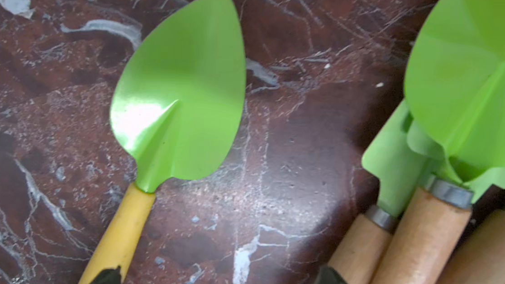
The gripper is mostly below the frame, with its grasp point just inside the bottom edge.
Which side of the fingers is the lone green shovel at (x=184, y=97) on, and how far over in cm? A rough figure will do.
Answer:
2 cm left
find the forward offset of the lone green shovel from the fingertips along the gripper's pointing direction
In cm, please. A rough figure will do.
Answer:
10 cm
